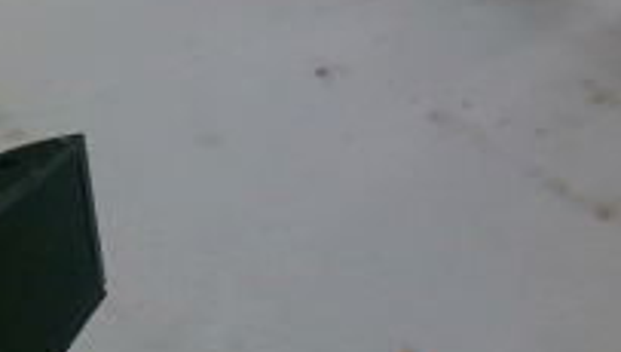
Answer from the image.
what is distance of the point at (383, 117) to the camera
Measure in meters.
Around 0.248 m.

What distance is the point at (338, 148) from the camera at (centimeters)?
The point at (338, 148) sits about 23.3 cm away.

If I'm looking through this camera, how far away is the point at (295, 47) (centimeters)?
It's roughly 28.4 cm from the lens.

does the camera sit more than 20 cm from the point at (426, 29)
Yes

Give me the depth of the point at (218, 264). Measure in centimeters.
The camera is 18.9 cm from the point at (218, 264).

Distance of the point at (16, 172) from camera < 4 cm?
No

